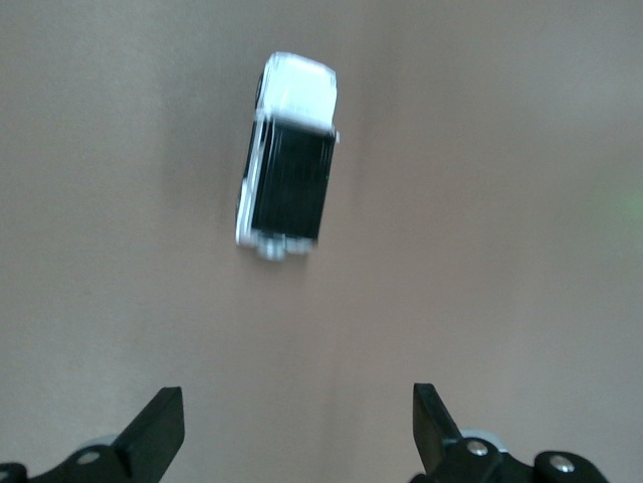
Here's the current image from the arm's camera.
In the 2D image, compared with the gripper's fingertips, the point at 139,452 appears lower.
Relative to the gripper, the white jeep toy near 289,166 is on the left.
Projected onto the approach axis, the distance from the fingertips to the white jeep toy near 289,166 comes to 7.9 centimetres.
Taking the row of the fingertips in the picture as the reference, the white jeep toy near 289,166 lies above it.
